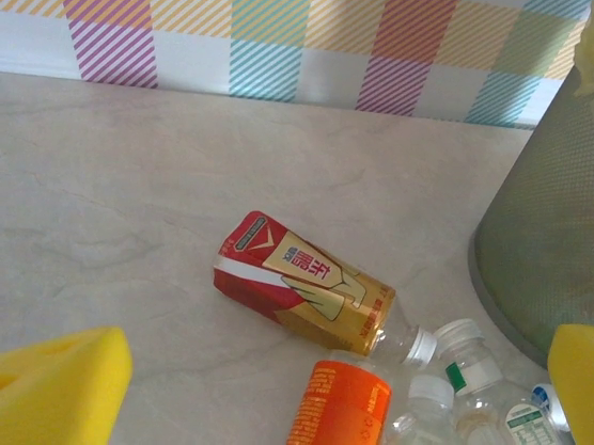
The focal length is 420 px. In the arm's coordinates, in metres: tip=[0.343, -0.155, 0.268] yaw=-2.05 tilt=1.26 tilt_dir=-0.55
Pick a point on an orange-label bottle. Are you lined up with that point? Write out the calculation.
Orange-label bottle: at (345, 402)
Spot straight below the gripper: below the picture
Offset right in the picture ≈ 0.049 m
Offset up in the picture ≈ 0.054 m
Picture right, in the arm's axes = (cos(yaw), sin(yaw)) = (cos(-2.05), sin(-2.05)) = (-0.461, -0.887)
Picture up, in the arm's axes = (-sin(yaw), cos(yaw)) = (0.887, -0.461)
Move = offset right × picture right + offset up × picture up = 0.049 × (-0.461, -0.887) + 0.054 × (0.887, -0.461) = (0.025, -0.068) m
New position = tip + move = (0.343, -0.155) + (0.025, -0.068) = (0.368, -0.223) m
Distance to move = √(0.025² + (-0.068)²) = 0.072 m
Lined up (within 0.02 m)? 0.072 ≥ 0.02, so no
